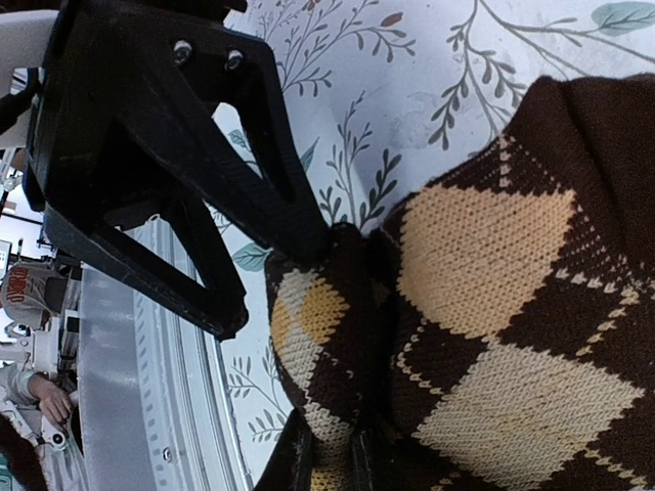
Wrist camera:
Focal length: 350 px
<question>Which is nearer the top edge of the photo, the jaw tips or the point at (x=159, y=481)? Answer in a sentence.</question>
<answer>The jaw tips are closer to the top edge than the point at (x=159, y=481).</answer>
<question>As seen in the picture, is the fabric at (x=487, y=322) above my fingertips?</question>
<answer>Yes.</answer>
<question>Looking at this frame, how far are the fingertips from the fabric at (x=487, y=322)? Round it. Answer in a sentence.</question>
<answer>It measures 0.06 m.</answer>
